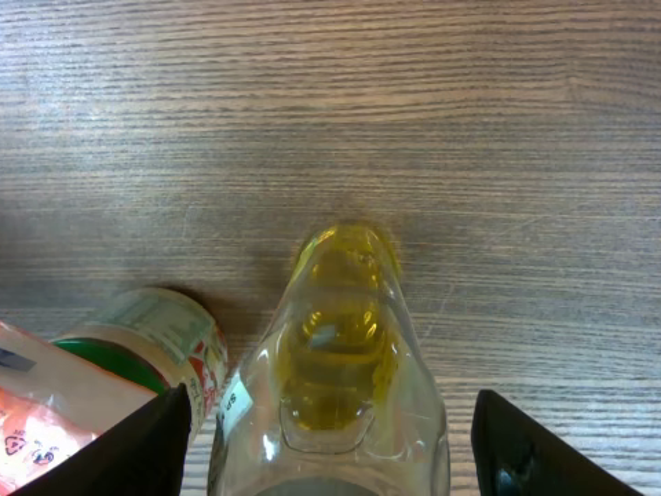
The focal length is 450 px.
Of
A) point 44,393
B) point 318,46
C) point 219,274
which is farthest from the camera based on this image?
point 219,274

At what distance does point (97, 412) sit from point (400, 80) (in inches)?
6.13

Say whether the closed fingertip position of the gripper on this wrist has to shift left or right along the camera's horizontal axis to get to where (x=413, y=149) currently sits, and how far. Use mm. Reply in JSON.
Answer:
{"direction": "right", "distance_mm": 35}

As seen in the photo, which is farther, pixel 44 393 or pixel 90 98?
pixel 90 98

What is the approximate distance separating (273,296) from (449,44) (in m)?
0.130

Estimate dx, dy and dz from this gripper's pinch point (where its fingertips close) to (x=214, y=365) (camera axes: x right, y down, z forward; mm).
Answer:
(-49, 15, 93)

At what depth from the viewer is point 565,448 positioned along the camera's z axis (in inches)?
2.65

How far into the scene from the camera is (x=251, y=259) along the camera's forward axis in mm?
203

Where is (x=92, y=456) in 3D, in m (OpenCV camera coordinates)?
(-0.034, 0.030, 0.064)

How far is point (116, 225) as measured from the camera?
0.667 ft

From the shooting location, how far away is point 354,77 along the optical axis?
18.2 cm

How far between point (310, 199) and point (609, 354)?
15.3 cm

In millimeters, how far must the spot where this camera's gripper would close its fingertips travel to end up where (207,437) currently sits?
159

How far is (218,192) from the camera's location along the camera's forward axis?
0.645 ft

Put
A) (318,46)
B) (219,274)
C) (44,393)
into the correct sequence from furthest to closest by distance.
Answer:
(219,274) > (318,46) > (44,393)

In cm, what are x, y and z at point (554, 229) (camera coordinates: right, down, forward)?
(9.6, -0.8, 19.1)

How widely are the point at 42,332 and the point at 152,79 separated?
13.6 centimetres

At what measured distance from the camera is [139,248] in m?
0.205

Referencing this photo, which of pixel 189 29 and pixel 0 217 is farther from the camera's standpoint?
pixel 0 217

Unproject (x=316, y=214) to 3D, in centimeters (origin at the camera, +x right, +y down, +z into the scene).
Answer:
(-0.6, -1.5, 19.6)

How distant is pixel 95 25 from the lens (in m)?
0.184

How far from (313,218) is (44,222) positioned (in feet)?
0.411

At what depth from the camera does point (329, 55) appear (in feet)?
0.592

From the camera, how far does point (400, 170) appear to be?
0.621ft

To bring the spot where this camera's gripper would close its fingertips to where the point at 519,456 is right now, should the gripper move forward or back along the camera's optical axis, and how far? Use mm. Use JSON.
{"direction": "back", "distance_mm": 23}

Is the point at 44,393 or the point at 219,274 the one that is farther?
the point at 219,274

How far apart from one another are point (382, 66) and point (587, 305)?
13.7cm
